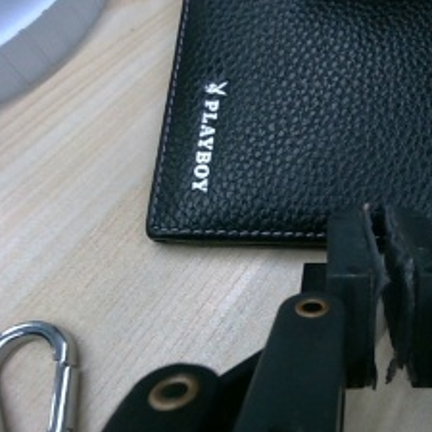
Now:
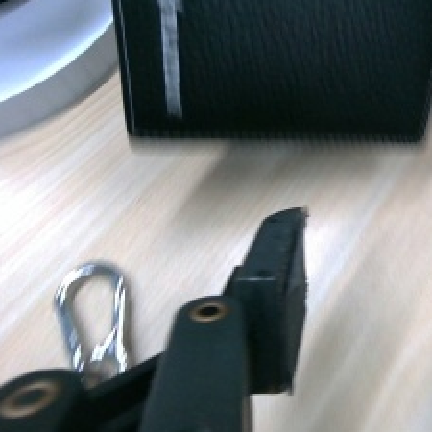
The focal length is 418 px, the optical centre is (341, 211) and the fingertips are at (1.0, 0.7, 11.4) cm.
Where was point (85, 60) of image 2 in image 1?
[34, 33]
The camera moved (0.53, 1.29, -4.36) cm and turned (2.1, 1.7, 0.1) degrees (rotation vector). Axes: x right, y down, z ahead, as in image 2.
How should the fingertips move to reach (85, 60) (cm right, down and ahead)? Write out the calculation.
In image 1: (34, 33)
Lens distortion: small
Corrected for the turn = (34, 33) rotated by (-2.1, -1.7, -0.1) degrees = (19, 48)
Parallax in x = 19 − 85 = -66 px
Pixels from centre = 19 − 341 = -322 px
Depth = (focal length × move right − pixels from centre × move ahead) ÷ parallax = (418 × 0.53 − (-322) × (-4.36)) ÷ (-66) = (221.54 − 1403.92) ÷ (-66) = -1182.38 ÷ (-66) = 17.9 cm
Right of the camera = (x − centre x) × depth ÷ focal length = (85 − 341) × 17.9 ÷ 418 = -11.0 cm
Down from the camera = (y − centre y) × depth ÷ focal length = (60 − 211) × 17.9 ÷ 418 = -6.5 cm
From the fingertips = (right, down, depth) − fingertips = (-11.0, -6.5, 17.9) − (1.0, 0.7, 11.4) = (-12.0, -7.2, 6.5) cm
Between the fingers? no
